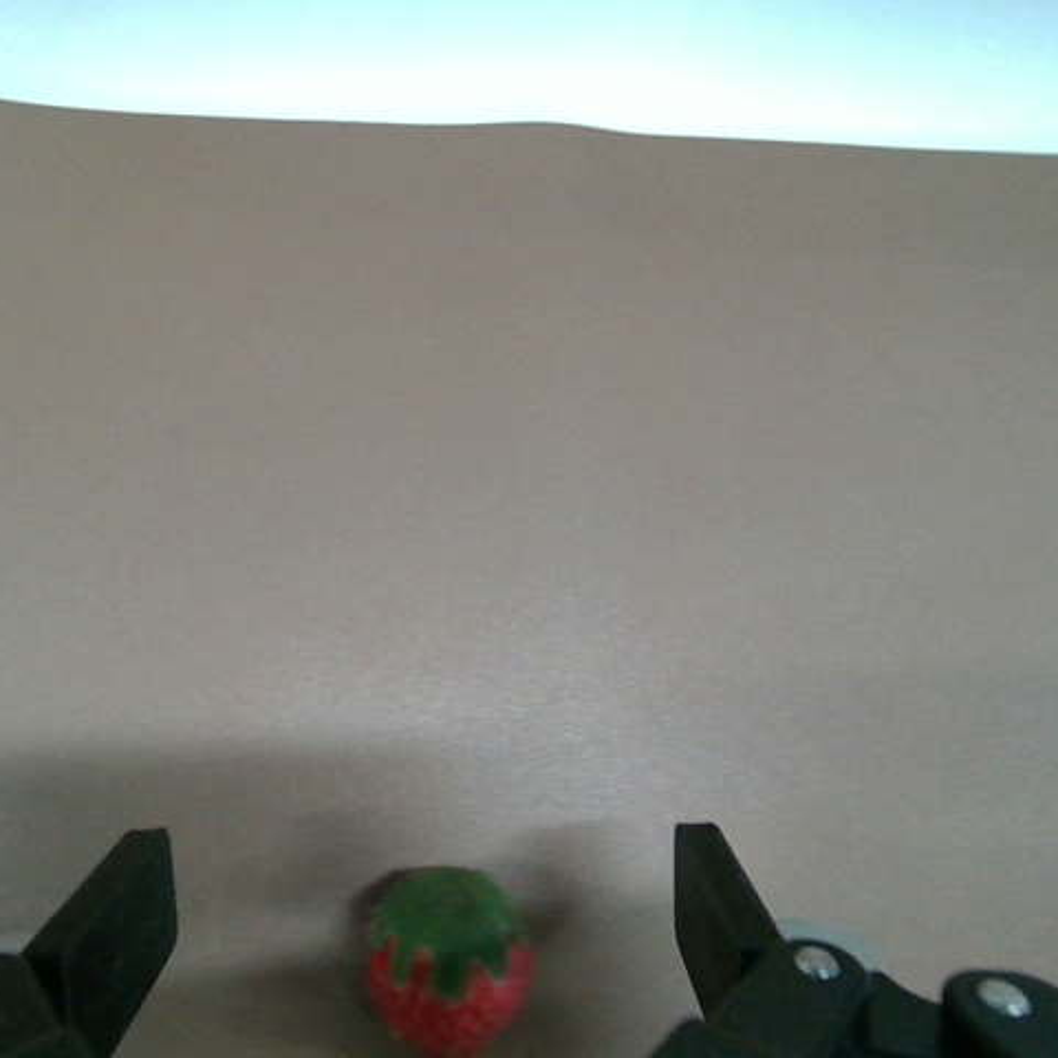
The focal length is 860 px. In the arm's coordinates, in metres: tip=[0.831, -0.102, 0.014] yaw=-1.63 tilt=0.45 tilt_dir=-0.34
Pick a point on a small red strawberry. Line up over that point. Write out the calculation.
Small red strawberry: at (448, 968)
Spot straight below the gripper: (419, 839)
Offset right in the image ≈ 0.004 m
Offset up in the image ≈ -0.022 m
Image right, in the arm's axes = (cos(yaw), sin(yaw)) = (cos(-1.63), sin(-1.63)) = (-0.059, -0.998)
Image up, in the arm's axes = (-sin(yaw), cos(yaw)) = (0.998, -0.059)
Move = offset right × image right + offset up × image up = 0.004 × (-0.059, -0.998) + (-0.022) × (0.998, -0.059) = (-0.022, -0.003) m
Target = tip + move = (0.831, -0.102) + (-0.022, -0.003) = (0.809, -0.105) m
Length of the move = √((-0.022)² + (-0.003)²) = 0.022 m
Lined up before the move (within 0.02 m)? 0.022 ≥ 0.02, so no
